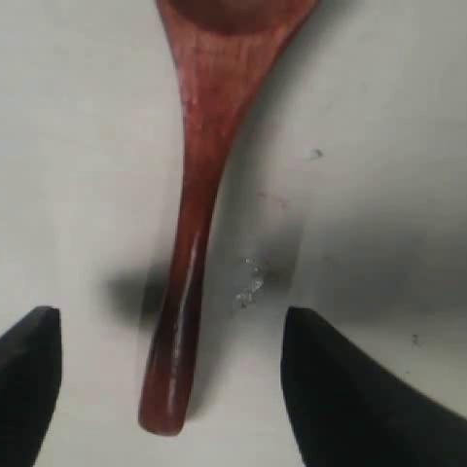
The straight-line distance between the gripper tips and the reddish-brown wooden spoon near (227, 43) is 7.2 centimeters.
